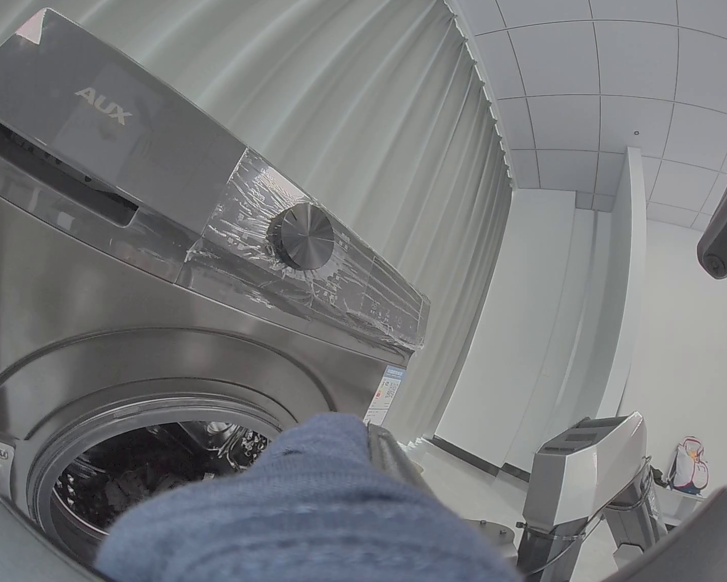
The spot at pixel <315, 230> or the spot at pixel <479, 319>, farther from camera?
the spot at pixel <479, 319>
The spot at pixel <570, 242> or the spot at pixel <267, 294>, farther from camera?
the spot at pixel <570, 242>
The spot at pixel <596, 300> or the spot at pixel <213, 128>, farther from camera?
the spot at pixel <596, 300>
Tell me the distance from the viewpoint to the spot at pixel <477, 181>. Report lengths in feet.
6.2 feet
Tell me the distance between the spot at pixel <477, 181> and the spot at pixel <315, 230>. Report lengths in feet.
6.8 feet
